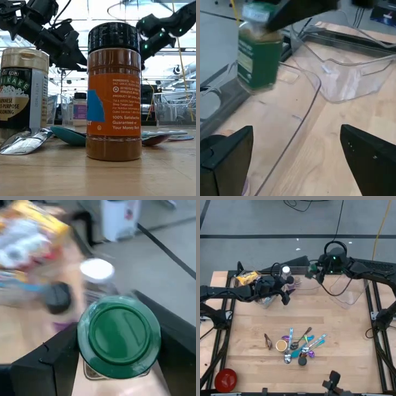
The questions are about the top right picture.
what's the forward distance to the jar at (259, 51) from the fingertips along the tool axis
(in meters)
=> It's 0.118 m.
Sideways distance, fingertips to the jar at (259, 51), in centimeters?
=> 3.4 cm to the left to line up with the jar at (259, 51).
